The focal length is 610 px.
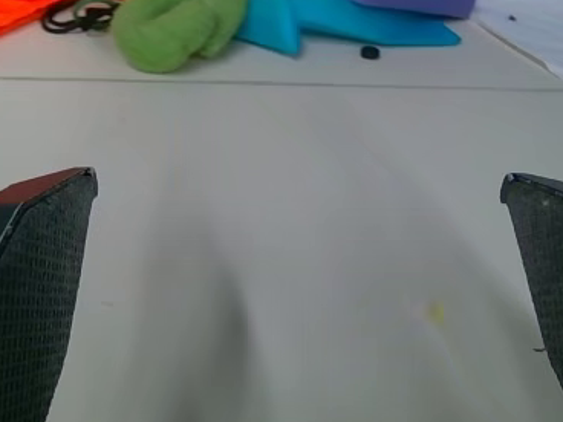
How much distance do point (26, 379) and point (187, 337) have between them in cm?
8.9

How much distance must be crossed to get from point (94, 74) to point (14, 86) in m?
0.035

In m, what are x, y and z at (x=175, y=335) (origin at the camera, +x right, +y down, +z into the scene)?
(-0.028, 0.033, 0.160)

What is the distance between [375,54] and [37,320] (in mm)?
270

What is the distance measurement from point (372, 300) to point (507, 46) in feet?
0.771

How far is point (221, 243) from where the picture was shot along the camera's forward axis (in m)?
0.189

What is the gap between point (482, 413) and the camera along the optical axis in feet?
0.500

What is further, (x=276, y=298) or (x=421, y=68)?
(x=421, y=68)

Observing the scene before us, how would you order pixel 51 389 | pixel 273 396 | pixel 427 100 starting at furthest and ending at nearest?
1. pixel 427 100
2. pixel 273 396
3. pixel 51 389

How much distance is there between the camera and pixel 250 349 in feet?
0.525

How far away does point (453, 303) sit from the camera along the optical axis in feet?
0.593

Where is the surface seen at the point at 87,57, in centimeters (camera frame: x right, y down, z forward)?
(-9.4, -7.5, 28.5)

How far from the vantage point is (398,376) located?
0.521 feet

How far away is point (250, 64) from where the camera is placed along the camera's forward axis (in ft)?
0.961

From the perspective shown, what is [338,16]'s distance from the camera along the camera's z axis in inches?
13.04

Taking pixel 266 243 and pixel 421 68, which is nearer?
pixel 266 243

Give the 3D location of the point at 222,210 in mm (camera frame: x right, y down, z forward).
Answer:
(-20, 0, 203)

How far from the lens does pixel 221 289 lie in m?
0.174

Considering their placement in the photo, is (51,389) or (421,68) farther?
(421,68)

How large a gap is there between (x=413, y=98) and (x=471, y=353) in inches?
5.84

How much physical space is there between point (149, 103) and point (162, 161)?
0.147ft

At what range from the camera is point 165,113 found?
0.817ft

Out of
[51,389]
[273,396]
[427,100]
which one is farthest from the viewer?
[427,100]
